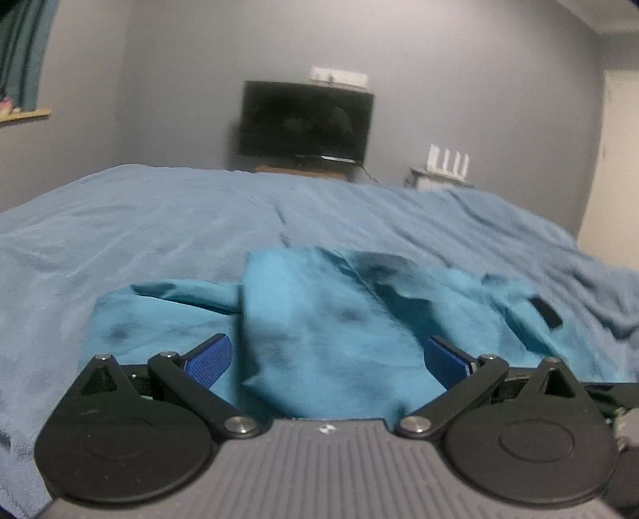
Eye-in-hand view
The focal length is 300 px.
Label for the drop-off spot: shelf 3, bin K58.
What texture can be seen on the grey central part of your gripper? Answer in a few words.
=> Fine parallel ridges
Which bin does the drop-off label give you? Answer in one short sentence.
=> The label gives bin K58.
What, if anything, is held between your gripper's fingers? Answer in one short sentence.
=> My gripper isn't clearly holding anything; its fingers are open in front of a crumpled blue cloth.
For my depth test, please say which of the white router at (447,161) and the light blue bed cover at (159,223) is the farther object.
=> The white router.
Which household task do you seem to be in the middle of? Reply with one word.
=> Folding
